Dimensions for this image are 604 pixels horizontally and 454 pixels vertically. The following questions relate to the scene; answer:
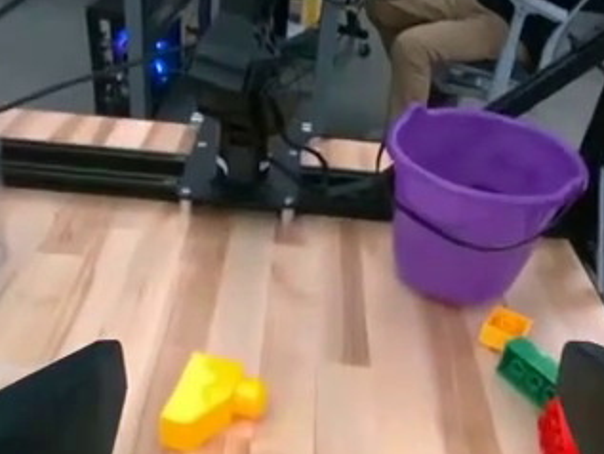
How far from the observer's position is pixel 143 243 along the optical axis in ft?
1.976

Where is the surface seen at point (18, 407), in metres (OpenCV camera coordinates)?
(-0.036, 0.023, 0.076)

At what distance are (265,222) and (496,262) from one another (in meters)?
0.245

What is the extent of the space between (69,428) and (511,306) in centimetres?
54.2

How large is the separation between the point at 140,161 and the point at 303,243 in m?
0.219

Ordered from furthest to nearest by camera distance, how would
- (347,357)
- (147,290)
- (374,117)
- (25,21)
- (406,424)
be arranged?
(25,21) → (374,117) → (147,290) → (347,357) → (406,424)

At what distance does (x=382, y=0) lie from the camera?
84.80 inches

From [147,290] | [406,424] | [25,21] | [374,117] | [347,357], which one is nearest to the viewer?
[406,424]

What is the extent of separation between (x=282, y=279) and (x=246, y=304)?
0.049 metres

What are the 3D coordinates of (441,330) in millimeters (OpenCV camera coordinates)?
(121, 91, 534)

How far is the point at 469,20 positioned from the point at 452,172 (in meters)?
1.615

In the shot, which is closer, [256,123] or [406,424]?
[406,424]

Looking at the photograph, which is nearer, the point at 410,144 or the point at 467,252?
the point at 467,252

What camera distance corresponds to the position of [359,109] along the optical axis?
295.4cm

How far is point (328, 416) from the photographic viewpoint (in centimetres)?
44.4

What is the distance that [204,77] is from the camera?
1.913ft

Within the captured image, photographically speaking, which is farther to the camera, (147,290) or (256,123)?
(256,123)

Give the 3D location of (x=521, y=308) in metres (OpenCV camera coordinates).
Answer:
(0.203, 0.076, 0.571)

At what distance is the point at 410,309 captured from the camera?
1.813ft

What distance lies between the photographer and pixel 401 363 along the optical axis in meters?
0.496

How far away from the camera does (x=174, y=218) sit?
0.643 meters

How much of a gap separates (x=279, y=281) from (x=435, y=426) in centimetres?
19.7

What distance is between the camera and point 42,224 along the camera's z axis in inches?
24.07
